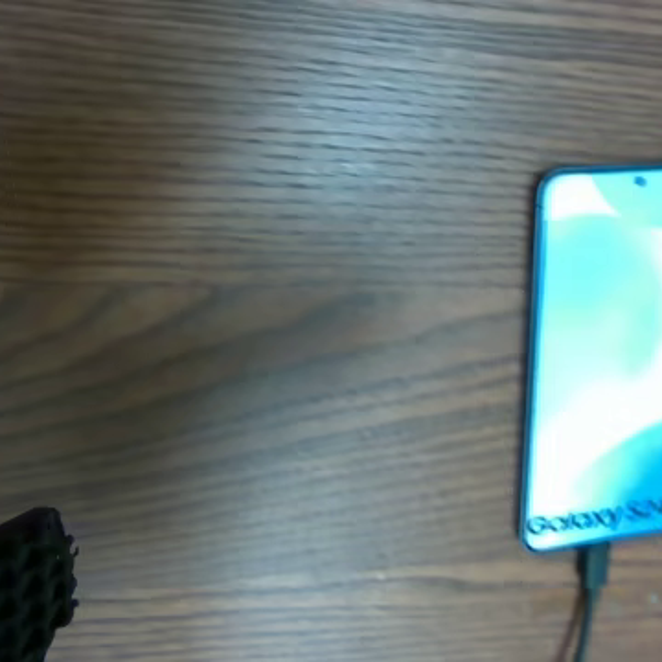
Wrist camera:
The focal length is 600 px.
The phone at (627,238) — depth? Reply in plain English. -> In this image, the depth of the phone is roughly 22 cm.
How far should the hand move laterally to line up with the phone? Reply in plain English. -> The left/right displacement of the phone relative to the tool tip is 10 cm right.
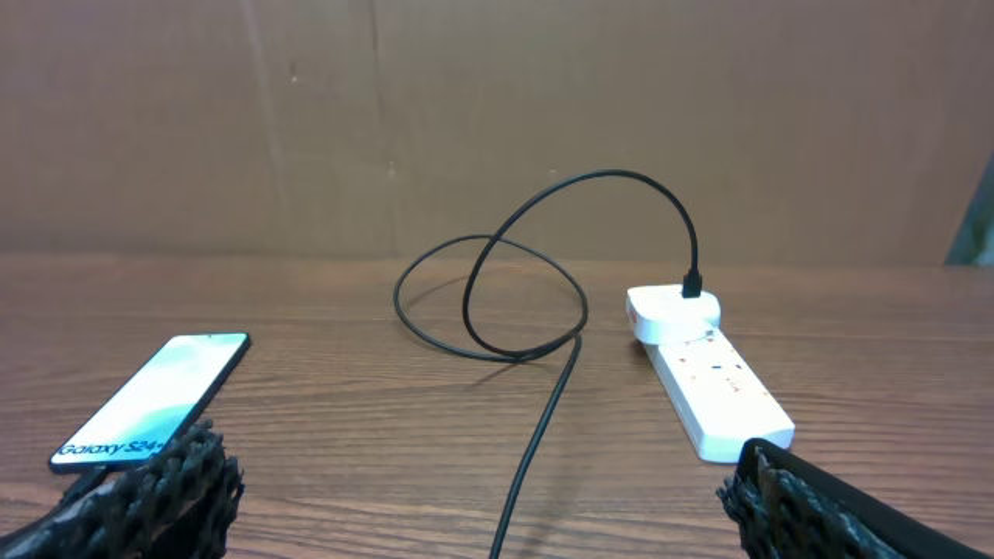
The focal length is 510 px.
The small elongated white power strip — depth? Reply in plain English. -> In this image, the depth of the small elongated white power strip is roughly 33 cm.
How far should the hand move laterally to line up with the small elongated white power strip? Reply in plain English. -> The left/right displacement of the small elongated white power strip relative to the tool tip is 16 cm right.
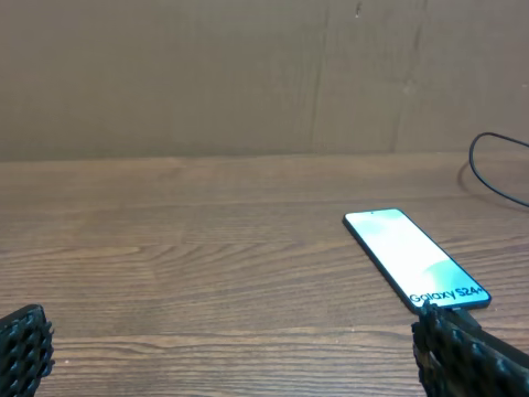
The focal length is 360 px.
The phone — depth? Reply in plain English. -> In this image, the depth of the phone is roughly 35 cm.
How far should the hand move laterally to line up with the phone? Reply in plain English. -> The left/right displacement of the phone relative to the tool tip is 19 cm right.
